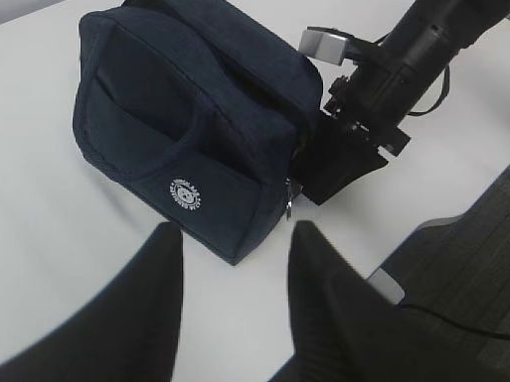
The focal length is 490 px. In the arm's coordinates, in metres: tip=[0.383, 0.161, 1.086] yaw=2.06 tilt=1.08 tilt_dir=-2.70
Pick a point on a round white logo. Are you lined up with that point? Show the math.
Round white logo: pixel (183, 192)
Going straight down, the gripper lands: below the image
Error right in the image: about -0.017 m
Error up in the image: about 0.183 m
Image right, in the arm's axes = (cos(yaw), sin(yaw)) = (cos(2.06), sin(2.06)) = (-0.470, 0.883)
Image up, in the arm's axes = (-sin(yaw), cos(yaw)) = (-0.883, -0.470)
Move = error right * image right + error up * image up = -0.017 * (-0.470, 0.883) + 0.183 * (-0.883, -0.470) = (-0.154, -0.101) m
New position = tip + move = (0.383, 0.161) + (-0.154, -0.101) = (0.229, 0.060) m
Length of the move = sqrt((-0.154)^2 + (-0.101)^2) = 0.184 m
Lined up (within 0.02 m)? 0.184 >= 0.02, so no
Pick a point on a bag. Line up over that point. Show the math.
Bag: pixel (197, 106)
Going straight down, the gripper lands: below the image
Error right in the image: about -0.011 m
Error up in the image: about 0.195 m
Image right, in the arm's axes = (cos(yaw), sin(yaw)) = (cos(2.06), sin(2.06)) = (-0.470, 0.883)
Image up, in the arm's axes = (-sin(yaw), cos(yaw)) = (-0.883, -0.470)
Move = error right * image right + error up * image up = -0.011 * (-0.470, 0.883) + 0.195 * (-0.883, -0.470) = (-0.167, -0.101) m
New position = tip + move = (0.383, 0.161) + (-0.167, -0.101) = (0.216, 0.060) m
Length of the move = sqrt((-0.167)^2 + (-0.101)^2) = 0.195 m
Lined up before moving (within 0.02 m)? 0.195 >= 0.02, so no
